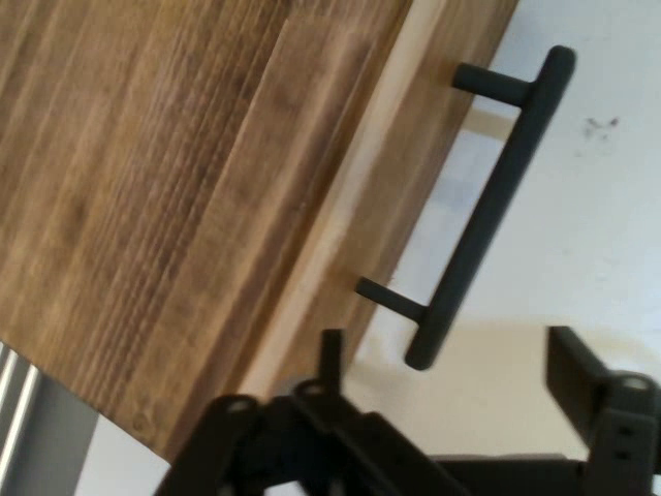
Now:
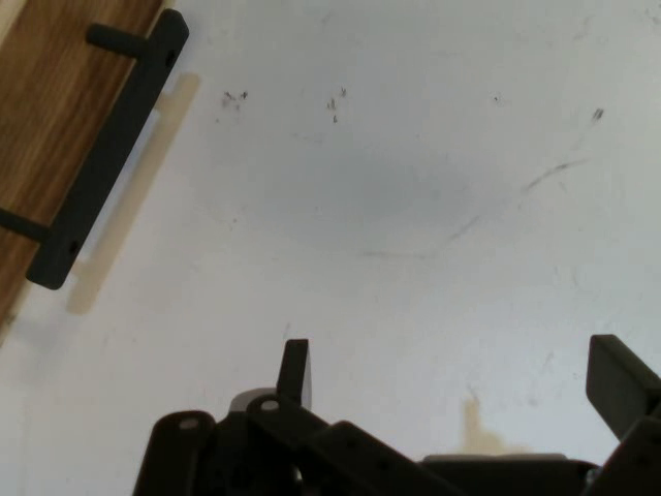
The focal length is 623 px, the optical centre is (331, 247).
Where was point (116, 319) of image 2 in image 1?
[464, 377]
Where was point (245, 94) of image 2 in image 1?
[615, 121]
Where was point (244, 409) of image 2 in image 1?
on the gripper
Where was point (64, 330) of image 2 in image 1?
[409, 380]
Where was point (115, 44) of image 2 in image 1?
[487, 91]
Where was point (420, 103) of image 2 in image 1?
out of view
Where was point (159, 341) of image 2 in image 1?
[516, 408]
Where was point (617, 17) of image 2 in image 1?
out of view
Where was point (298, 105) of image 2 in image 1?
out of view
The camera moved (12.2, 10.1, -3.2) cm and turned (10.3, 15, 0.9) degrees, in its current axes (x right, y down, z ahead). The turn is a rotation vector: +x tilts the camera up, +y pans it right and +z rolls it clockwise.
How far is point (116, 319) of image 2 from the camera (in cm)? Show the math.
Match in image 1: (464, 377)
Lens distortion: small
With the camera's turn undone = (464, 377) rotated by (-10.3, -15, -0.9) degrees = (304, 495)
Parallax in x = 304 - 116 = 188 px
Pixels from centre = 304 - 331 = -27 px
Depth = (focal length × move right - pixels from centre × move ahead) / parallax = (623 × 12.2 - (-27) × (-3.2)) / 188 = (7600.6 - 86.4) / 188 = 7514.2 / 188 = 40.0 cm
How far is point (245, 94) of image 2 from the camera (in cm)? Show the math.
Match in image 1: (615, 121)
Lens distortion: small
With the camera's turn undone = (615, 121) rotated by (-10.3, -15, -0.9) degrees = (431, 238)
Parallax in x = 431 - 245 = 186 px
Pixels from centre = 431 - 331 = 100 px
Depth = (focal length × move right - pixels from centre × move ahead) / parallax = (623 × 12.2 - 100 × (-3.2)) / 186 = (7600.6 - (-320)) / 186 = 7920.6 / 186 = 42.6 cm
